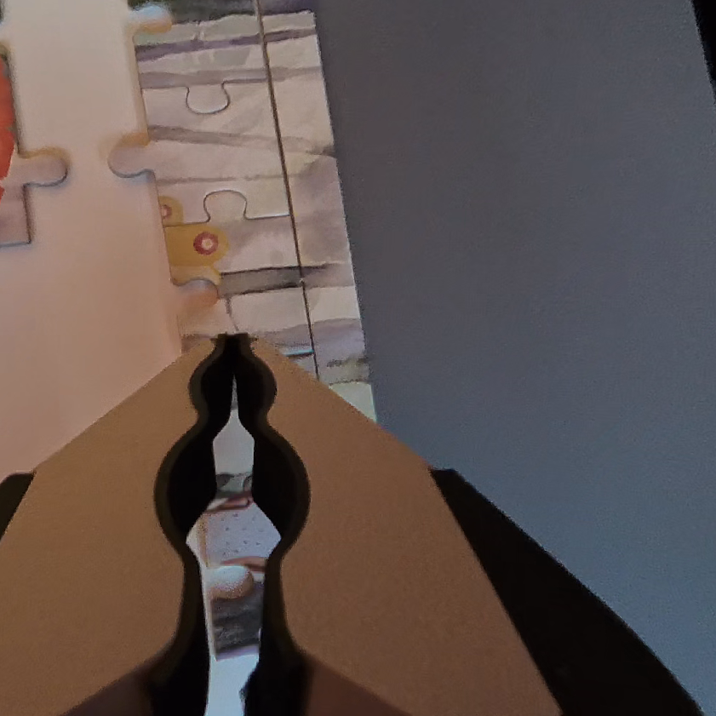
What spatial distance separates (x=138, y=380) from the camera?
0.506ft

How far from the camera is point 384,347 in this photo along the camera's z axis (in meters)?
0.172

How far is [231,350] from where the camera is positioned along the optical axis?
13.4 centimetres

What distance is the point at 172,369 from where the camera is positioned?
0.383 feet

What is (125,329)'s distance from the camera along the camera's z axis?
0.155 m

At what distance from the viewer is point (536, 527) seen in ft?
0.581

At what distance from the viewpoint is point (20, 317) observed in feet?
0.487

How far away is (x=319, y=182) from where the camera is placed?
0.173 meters

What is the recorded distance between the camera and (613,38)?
0.201 metres
